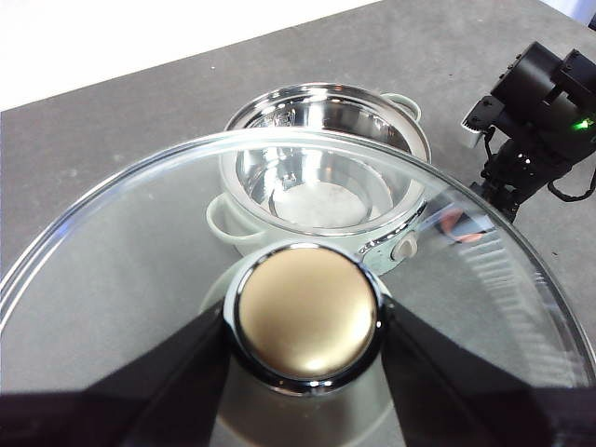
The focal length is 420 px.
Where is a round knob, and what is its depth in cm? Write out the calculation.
Location: (307, 303)
Edge pixels: (237, 312), (376, 312)
Size in the image = 376 - 237 = 139 px
Real size ≈ 3.5 cm
Distance from the camera = focal length · real size / size in the image = 420 · 3.5 / 139 = 10.6 cm
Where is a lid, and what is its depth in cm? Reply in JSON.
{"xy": [123, 270], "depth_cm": 51.6}
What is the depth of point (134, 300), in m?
0.500
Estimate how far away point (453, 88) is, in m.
0.755
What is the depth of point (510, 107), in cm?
40.2
